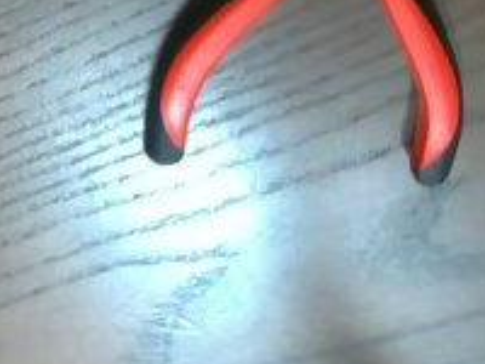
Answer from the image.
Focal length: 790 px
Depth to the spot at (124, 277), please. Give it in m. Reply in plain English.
The spot at (124, 277) lies at roughly 0.249 m from the camera.
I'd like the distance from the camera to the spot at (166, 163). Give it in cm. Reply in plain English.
The estimated depth of the spot at (166, 163) from the camera is 21.7 cm.
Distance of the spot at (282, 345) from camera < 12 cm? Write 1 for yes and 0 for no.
0
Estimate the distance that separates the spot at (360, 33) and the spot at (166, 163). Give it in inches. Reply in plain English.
The actual distance between the spot at (360, 33) and the spot at (166, 163) is close to 2.5 in.
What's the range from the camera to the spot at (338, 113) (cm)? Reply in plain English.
The z-distance from the camera to the spot at (338, 113) is 22.0 cm.
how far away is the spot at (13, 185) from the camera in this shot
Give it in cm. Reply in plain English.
In camera coordinates, the spot at (13, 185) has a depth of 22.9 cm.
